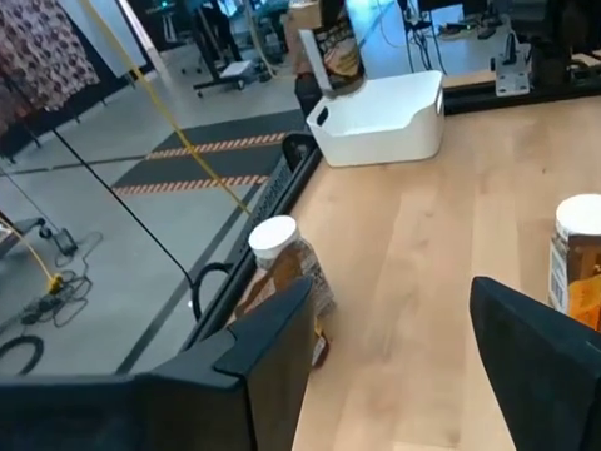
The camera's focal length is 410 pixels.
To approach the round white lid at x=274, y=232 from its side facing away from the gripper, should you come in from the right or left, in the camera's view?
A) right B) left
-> B) left
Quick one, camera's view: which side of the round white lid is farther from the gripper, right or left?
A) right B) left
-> B) left
